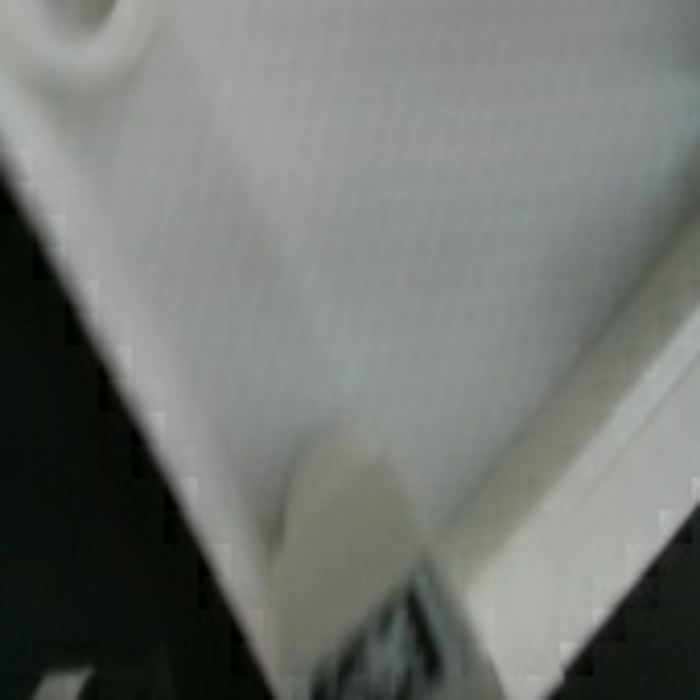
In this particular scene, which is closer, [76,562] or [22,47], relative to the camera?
[22,47]

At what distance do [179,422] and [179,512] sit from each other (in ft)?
0.050

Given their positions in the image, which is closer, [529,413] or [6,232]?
[6,232]

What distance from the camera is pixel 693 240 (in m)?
0.170

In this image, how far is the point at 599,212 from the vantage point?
0.590 feet

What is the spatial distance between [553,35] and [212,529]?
0.116 m

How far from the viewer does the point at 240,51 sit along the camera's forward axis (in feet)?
0.529

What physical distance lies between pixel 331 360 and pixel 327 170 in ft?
0.091

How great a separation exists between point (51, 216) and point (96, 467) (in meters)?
0.037

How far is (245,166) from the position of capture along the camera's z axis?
164 mm

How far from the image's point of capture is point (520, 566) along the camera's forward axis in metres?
0.161

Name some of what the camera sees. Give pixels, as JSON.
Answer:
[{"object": "tagged leg", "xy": [372, 652]}]

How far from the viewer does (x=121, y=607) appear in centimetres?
17.5

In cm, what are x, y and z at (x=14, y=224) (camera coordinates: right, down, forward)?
(-7.9, -1.7, 16.1)

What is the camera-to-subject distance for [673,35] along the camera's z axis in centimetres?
17.9

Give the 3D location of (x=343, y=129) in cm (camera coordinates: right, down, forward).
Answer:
(-0.1, -3.2, 16.7)

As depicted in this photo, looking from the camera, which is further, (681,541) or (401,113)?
(681,541)

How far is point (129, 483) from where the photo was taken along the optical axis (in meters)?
0.171
